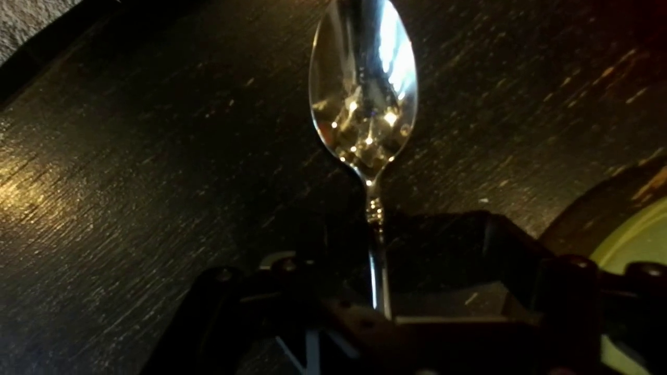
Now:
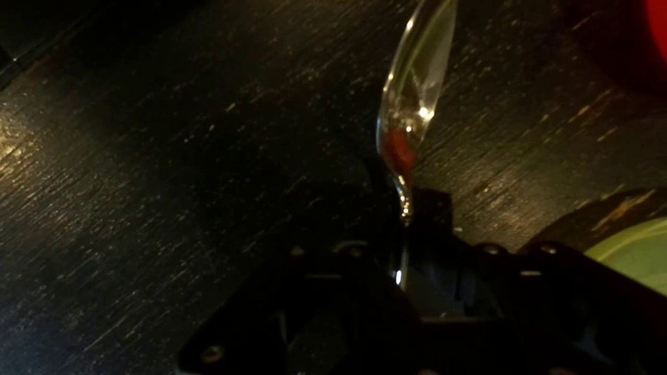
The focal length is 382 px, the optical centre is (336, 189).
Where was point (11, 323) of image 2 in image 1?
[36, 303]
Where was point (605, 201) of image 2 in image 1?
[643, 167]
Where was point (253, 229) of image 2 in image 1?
[272, 203]
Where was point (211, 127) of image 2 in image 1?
[231, 102]
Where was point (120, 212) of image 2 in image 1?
[143, 188]
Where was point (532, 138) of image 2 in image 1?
[555, 102]
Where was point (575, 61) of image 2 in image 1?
[592, 22]
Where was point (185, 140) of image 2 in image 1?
[206, 116]
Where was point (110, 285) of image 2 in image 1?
[132, 263]
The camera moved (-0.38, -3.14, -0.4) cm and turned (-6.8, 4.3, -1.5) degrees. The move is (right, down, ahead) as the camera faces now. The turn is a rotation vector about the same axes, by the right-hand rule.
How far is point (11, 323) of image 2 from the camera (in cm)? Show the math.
Match in image 1: (36, 303)
Lens distortion: small
Corrected for the turn = (36, 303) rotated by (6.8, -4.3, 1.5) degrees = (-6, 252)
Disparity in y = 252 − 323 = -71 px
Pixels from centre = 252 − 189 = 63 px
Depth = (focal length × move down − pixels from centre × move ahead) / disparity = (382 × (-3.14) − 63 × (-0.4)) / (-71) = (-1199.48 − (-25.2)) / (-71) = -1174.28 / (-71) = 16.5 cm
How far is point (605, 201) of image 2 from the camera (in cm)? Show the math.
Match in image 1: (643, 167)
Lens distortion: small
Corrected for the turn = (643, 167) rotated by (6.8, -4.3, 1.5) degrees = (603, 131)
Disparity in y = 131 − 201 = -70 px
Pixels from centre = 131 − 189 = -58 px
Depth = (focal length × move down − pixels from centre × move ahead) / disparity = (382 × (-3.14) − (-58) × (-0.4)) / (-70) = (-1199.48 − 23.2) / (-70) = -1222.68 / (-70) = 17.5 cm
